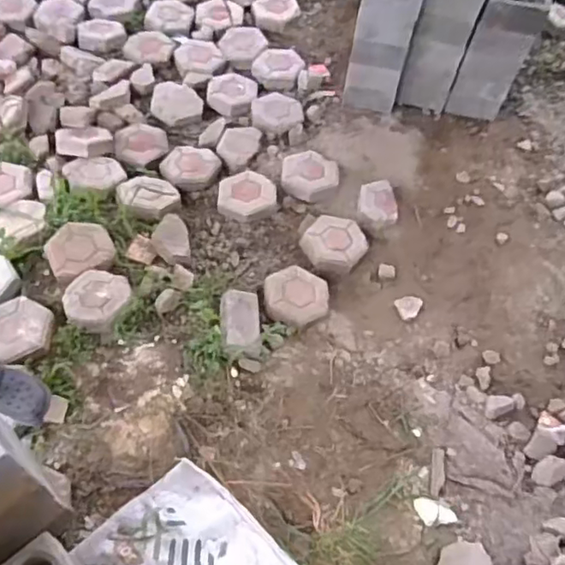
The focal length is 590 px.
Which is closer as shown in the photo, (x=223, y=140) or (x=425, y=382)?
(x=425, y=382)

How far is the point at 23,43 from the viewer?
246.3 centimetres

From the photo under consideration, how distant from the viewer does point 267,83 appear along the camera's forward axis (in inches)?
96.65

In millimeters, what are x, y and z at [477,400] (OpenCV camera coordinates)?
(568, 348, 1744)

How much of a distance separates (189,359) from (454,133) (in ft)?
4.741

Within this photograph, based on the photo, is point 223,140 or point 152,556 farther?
point 223,140

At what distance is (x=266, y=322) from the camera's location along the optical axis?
5.850ft

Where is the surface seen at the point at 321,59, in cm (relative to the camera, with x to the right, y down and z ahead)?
(15.9, -94.5, 259.0)

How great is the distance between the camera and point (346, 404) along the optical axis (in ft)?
5.440

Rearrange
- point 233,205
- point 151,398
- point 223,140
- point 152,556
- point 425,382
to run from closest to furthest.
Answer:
1. point 152,556
2. point 151,398
3. point 425,382
4. point 233,205
5. point 223,140

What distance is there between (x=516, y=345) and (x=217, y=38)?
1.764m

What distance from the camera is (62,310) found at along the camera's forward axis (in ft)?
5.589

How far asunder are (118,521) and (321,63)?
1.992 meters

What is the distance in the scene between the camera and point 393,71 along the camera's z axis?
2292 millimetres

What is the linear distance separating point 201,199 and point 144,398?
816 millimetres

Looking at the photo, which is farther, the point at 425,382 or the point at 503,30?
the point at 503,30

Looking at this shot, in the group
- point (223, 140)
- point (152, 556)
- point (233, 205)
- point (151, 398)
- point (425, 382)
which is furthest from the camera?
point (223, 140)

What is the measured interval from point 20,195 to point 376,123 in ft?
4.526

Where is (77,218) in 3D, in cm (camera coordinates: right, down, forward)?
(-66.6, -20.5, 187.5)

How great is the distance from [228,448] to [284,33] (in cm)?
187.8

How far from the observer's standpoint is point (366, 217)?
82.59 inches

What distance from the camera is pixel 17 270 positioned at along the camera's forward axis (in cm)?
176.0

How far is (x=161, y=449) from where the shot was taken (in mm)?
1512
